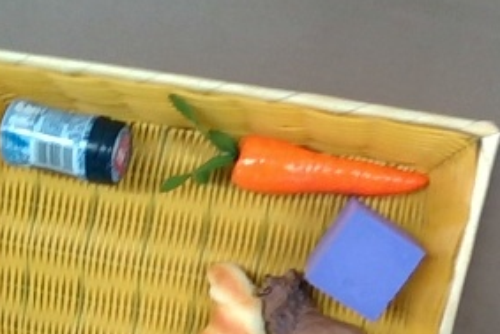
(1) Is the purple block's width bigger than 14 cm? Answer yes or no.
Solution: no
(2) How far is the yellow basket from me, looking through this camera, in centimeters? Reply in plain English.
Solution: In this image, the depth of the yellow basket is roughly 54 cm.
